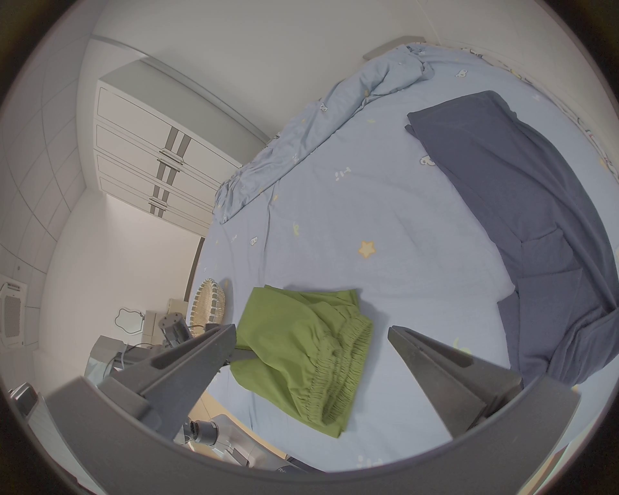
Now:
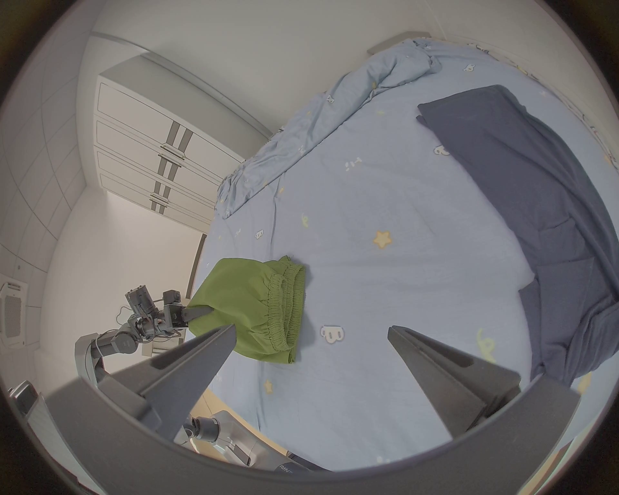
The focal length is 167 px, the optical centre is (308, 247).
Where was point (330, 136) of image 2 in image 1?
[323, 145]
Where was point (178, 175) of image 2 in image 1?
[177, 180]
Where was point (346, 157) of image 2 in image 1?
[336, 167]
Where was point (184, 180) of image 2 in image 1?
[182, 185]
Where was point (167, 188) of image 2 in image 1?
[166, 192]
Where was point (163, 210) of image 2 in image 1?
[162, 214]
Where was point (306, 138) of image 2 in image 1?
[300, 147]
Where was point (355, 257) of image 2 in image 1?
[341, 266]
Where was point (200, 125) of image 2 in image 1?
[199, 130]
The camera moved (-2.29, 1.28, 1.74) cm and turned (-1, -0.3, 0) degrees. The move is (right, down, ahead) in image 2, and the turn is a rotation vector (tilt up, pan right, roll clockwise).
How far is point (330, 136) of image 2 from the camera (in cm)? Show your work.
In image 1: (323, 145)
Lens distortion: too large to triangulate
Estimated depth ≈ 54.6 cm
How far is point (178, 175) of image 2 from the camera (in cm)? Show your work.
In image 1: (177, 180)
Lens distortion: too large to triangulate
Estimated depth ≈ 128.3 cm
